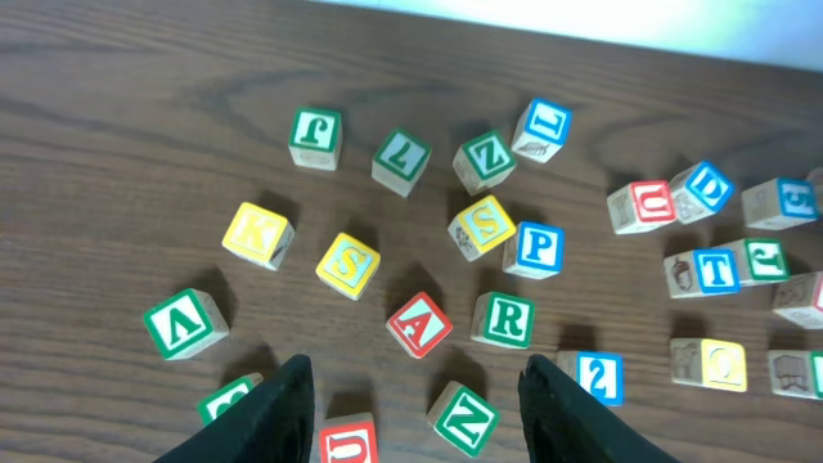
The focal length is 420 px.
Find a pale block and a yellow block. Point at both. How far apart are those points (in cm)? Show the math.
Pale block: at (544, 124), depth ≈ 29.6 cm
Yellow block: at (347, 268), depth ≈ 25.4 cm
Offset across the image ≈ 16.5 cm
Depth offset = 29.6 - 25.4 = 4.2 cm
Total distance = √(offset across the image² + depth offset²) = √(16.5² + 4.2²) = 17.0 cm
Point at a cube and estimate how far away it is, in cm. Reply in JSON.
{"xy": [187, 326], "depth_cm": 23.4}
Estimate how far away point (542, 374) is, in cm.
8.6
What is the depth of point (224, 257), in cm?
27.5
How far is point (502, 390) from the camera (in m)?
0.275
